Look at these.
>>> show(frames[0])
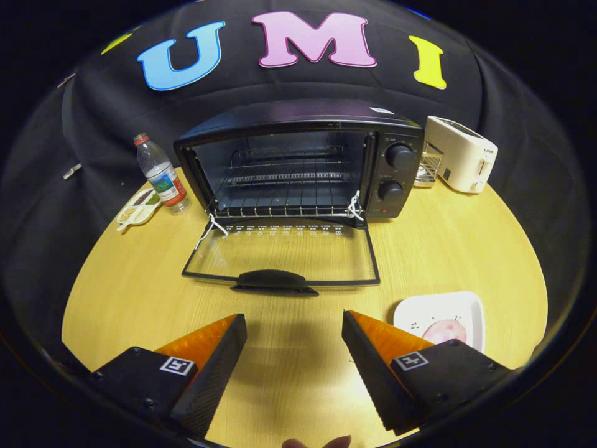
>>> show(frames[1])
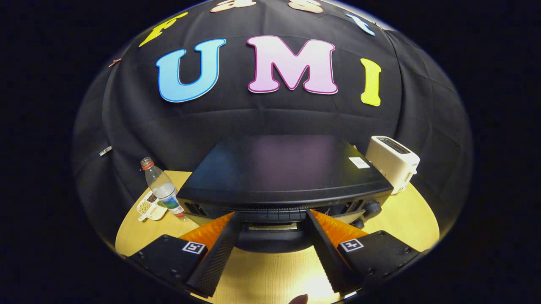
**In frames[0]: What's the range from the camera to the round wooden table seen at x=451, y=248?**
About 0.28 m.

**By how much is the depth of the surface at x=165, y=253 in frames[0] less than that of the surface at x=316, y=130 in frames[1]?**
0.23 m.

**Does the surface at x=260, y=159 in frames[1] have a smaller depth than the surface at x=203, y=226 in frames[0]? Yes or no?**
Yes.

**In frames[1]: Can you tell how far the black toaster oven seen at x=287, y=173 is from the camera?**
About 0.19 m.

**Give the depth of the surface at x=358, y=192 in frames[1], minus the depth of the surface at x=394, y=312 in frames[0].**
-0.08 m.

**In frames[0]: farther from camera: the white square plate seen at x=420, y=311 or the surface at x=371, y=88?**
The surface at x=371, y=88.

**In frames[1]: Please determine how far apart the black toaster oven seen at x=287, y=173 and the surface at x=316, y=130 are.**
About 0.43 m.

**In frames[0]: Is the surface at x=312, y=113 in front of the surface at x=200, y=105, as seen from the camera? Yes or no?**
Yes.

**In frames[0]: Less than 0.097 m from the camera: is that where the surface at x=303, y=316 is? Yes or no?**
No.

